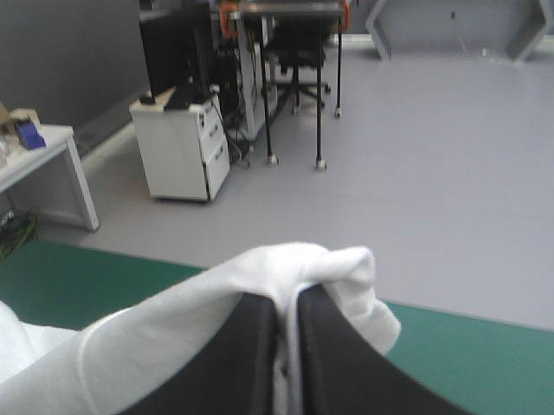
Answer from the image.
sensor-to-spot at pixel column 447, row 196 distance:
2.44 m
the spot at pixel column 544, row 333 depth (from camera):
0.78 m
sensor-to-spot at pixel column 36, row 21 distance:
2.65 m
